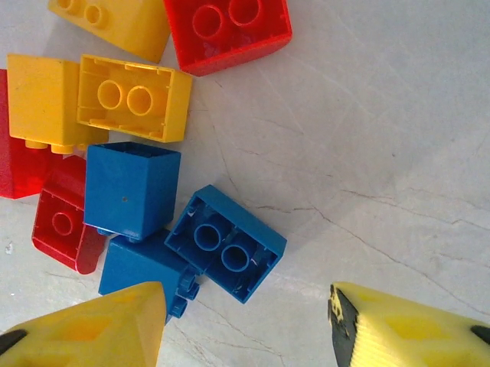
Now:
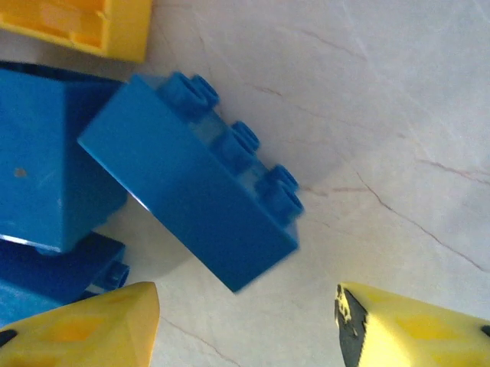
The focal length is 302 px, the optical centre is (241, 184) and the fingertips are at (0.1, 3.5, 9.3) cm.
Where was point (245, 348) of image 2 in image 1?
[247, 320]
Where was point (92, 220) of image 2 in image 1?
[161, 222]
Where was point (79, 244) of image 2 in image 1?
[150, 236]
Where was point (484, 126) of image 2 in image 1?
[377, 168]
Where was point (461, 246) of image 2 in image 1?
[379, 245]
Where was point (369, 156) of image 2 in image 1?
[312, 188]
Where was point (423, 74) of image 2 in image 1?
[335, 140]
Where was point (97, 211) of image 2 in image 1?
[165, 218]
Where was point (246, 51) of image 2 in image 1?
[238, 131]
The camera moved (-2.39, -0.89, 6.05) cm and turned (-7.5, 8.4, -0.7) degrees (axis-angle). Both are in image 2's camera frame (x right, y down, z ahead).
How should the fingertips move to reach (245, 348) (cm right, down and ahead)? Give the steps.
Match in image 1: (247, 320)
Lens distortion: small
Corrected for the turn = (247, 320) rotated by (7.5, -8.4, 0.7) degrees = (202, 275)
Shift in y = 275 - 348 = -73 px
Pixels from centre = 275 - 184 = 91 px
Depth = (focal length * move down - pixels from centre * move ahead) / shift = (302 * (-0.89) - 91 * 6.05) / (-73) = (-268.78 - 550.55) / (-73) = -819.33 / (-73) = 11.2 cm
Right of the camera = (x - centre x) * depth / focal length = (245 - 241) * 11.2 / 302 = 0.1 cm
Down from the camera = (y - centre y) * depth / focal length = (348 - 184) * 11.2 / 302 = 6.1 cm
Offset = (right, down, depth) - fingertips = (0.1, 6.1, 11.2) - (0.1, 3.5, 9.3) = (0.0, 2.6, 1.9) cm
Would closing now pinch that exact spot? no
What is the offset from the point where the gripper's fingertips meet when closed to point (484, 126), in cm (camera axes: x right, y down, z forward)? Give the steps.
Match in image 1: (377, 168)
Lens distortion: small
Corrected for the turn = (377, 168) rotated by (7.5, -8.4, 0.7) degrees = (329, 131)
Shift in x = 329 - 484 = -155 px
Pixels from centre = 329 - 241 = 88 px
Depth = (focal length * move right - pixels from centre * move ahead) / shift = (302 * (-2.39) - 88 * 6.05) / (-155) = (-721.78 - 532.4) / (-155) = -1254.18 / (-155) = 8.1 cm
Right of the camera = (x - centre x) * depth / focal length = (484 - 241) * 8.1 / 302 = 6.5 cm
Down from the camera = (y - centre y) * depth / focal length = (126 - 184) * 8.1 / 302 = -1.6 cm
Offset = (right, down, depth) - fingertips = (6.5, -1.6, 8.1) - (0.1, 3.5, 9.3) = (6.4, -5.1, -1.2) cm
Would closing now pinch that exact spot? no
